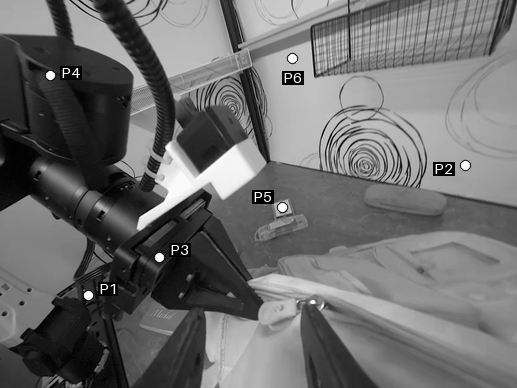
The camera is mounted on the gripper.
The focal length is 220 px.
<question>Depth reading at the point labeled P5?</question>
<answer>~64 cm.</answer>
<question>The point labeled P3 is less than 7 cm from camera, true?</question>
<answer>No.</answer>
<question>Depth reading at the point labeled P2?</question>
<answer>~51 cm.</answer>
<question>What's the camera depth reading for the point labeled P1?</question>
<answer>~56 cm.</answer>
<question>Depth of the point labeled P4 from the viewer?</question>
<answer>~11 cm.</answer>
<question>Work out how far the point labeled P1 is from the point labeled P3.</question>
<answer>~61 cm.</answer>
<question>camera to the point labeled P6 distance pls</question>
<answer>~70 cm.</answer>
